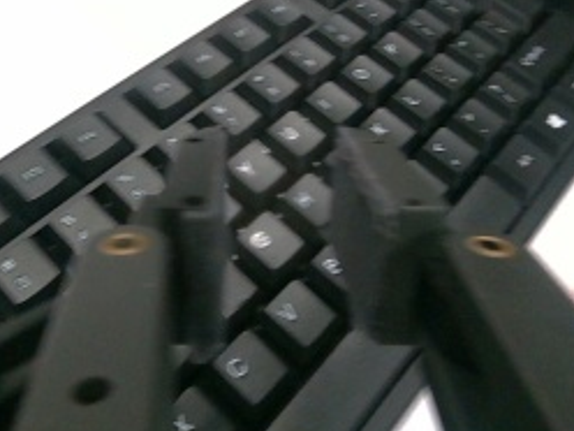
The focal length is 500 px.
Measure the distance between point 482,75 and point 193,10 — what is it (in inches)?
4.65

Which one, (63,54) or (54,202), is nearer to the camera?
(54,202)

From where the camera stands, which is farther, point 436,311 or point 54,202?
point 54,202

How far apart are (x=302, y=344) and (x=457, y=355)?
2.36 inches

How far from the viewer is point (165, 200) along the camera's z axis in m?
0.082

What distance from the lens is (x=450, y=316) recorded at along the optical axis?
0.072 m

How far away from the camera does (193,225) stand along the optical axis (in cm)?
7.9

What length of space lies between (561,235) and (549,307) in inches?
5.09

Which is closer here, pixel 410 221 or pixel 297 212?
pixel 410 221

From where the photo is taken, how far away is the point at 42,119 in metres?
0.169

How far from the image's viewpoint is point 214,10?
0.212 m

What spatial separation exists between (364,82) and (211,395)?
0.112 meters

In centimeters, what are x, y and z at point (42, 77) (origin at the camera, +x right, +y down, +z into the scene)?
(-9.0, -5.1, 17.8)

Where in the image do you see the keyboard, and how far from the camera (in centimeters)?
[401,68], 17.9 centimeters

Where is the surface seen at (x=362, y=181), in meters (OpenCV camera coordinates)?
(0.013, -0.006, 0.091)

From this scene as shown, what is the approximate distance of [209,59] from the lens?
16.6cm

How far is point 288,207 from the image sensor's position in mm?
144

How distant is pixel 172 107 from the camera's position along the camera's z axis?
15.4cm
